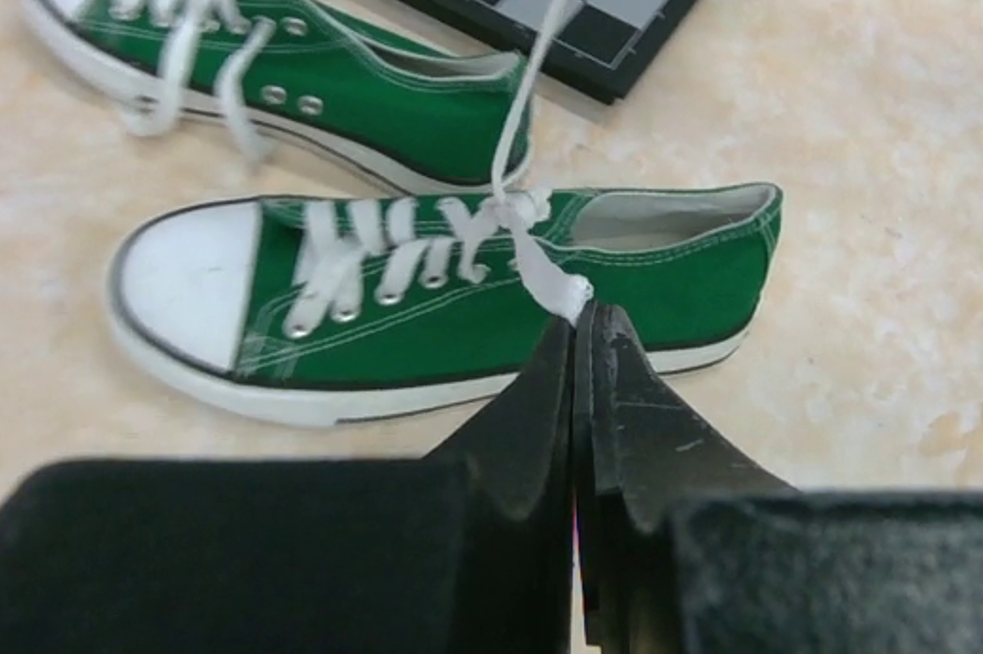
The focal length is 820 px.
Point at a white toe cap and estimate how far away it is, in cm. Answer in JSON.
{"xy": [184, 273], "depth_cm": 30.1}
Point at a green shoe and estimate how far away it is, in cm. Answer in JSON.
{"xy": [324, 310], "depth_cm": 29.5}
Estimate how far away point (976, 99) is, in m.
0.485
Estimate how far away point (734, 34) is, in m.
0.486
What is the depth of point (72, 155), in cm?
37.0
